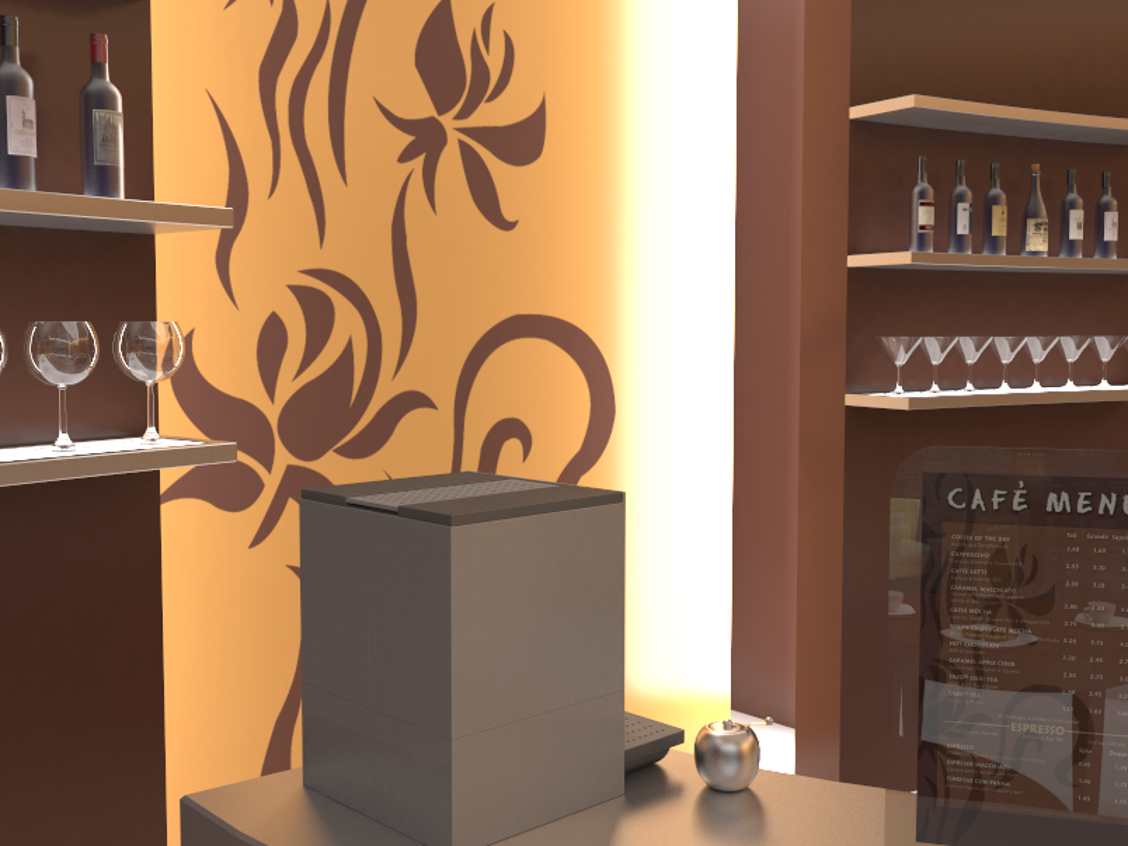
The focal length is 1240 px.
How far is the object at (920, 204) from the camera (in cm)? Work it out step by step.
Edges: (923, 156), (921, 251)
True size ≈ 28.8 cm
Size in the image = √((923 - 921)² + (251 - 156)²) = 95 px
Distance from the camera = focal length × true size / size in the image = 1240 × 28.8 / 95 = 375.9 cm
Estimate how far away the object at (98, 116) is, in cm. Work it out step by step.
Edges: (98, 33), (102, 196)
True size ≈ 28.6 cm
Size in the image = √((102 - 98)² + (196 - 33)²) = 163 px
Distance from the camera = focal length × true size / size in the image = 1240 × 28.6 / 163 = 217.6 cm
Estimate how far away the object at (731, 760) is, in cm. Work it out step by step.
Edges: (727, 719), (727, 792)
True size ≈ 8.3 cm
Size in the image = 792 - 719 = 73 px
Distance from the camera = focal length × true size / size in the image = 1240 × 8.3 / 73 = 141.0 cm
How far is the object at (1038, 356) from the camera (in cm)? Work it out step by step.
Edges: (1039, 336), (1037, 391)
True size ≈ 17.7 cm
Size in the image = √((1039 - 1037)² + (391 - 336)²) = 55 px
Distance from the camera = focal length × true size / size in the image = 1240 × 17.7 / 55 = 399.1 cm
